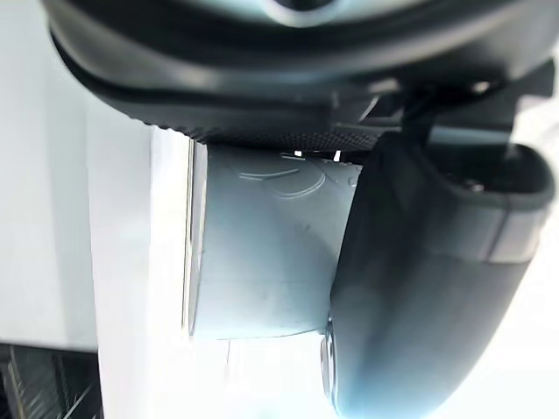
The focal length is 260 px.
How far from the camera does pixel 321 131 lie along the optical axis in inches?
2.53

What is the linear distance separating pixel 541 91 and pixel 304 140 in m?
0.049

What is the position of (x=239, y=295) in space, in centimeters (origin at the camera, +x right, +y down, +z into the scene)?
(-1.2, 2.6, 7.7)

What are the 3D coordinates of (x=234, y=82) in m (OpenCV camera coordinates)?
(-0.008, -0.022, 0.048)

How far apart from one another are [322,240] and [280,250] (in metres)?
0.014

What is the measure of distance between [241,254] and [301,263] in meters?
0.019

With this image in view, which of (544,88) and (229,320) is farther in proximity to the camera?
(229,320)

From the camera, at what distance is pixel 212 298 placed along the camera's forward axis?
0.076m

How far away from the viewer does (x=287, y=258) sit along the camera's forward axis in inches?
3.07

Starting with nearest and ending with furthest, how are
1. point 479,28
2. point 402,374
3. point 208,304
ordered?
1. point 479,28
2. point 402,374
3. point 208,304

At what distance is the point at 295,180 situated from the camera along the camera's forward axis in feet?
0.268

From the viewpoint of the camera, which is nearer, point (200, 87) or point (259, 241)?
point (200, 87)

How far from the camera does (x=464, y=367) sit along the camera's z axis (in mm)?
54

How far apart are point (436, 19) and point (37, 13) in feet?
0.780

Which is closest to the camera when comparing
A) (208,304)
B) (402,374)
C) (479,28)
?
(479,28)

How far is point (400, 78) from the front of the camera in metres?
0.045

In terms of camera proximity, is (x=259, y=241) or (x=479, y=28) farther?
(x=259, y=241)

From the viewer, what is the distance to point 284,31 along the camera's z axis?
4.2 cm

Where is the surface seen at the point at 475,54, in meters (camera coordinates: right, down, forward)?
(0.030, -0.024, 0.040)

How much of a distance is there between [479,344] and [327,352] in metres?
0.043

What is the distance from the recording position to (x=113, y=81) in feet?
0.174

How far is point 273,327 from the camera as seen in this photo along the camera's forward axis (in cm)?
8.0
